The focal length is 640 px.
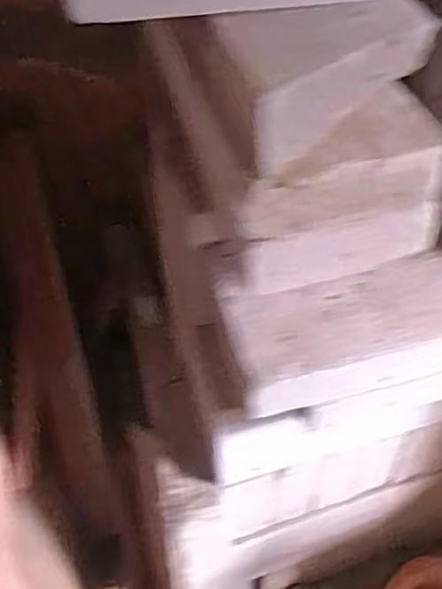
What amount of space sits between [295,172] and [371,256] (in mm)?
154

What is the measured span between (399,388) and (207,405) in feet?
0.768

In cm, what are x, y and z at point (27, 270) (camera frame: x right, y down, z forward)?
(-31.6, -4.5, 113.6)

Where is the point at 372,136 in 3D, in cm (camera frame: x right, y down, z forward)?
(13.9, -14.4, 55.7)

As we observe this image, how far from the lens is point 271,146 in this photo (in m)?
0.509

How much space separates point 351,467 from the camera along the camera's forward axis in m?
0.992

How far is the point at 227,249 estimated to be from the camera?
0.750 meters

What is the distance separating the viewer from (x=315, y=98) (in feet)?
1.634

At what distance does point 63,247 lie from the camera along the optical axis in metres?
1.129

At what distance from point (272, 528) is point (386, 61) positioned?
0.802 m

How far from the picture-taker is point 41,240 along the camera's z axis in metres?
1.130

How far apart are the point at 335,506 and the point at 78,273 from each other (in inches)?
23.19

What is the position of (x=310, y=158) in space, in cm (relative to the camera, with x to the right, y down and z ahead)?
(7.9, -11.7, 53.4)

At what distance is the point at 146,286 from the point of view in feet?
3.619

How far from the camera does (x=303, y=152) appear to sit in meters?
0.540

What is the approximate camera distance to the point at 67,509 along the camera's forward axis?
110.5 cm
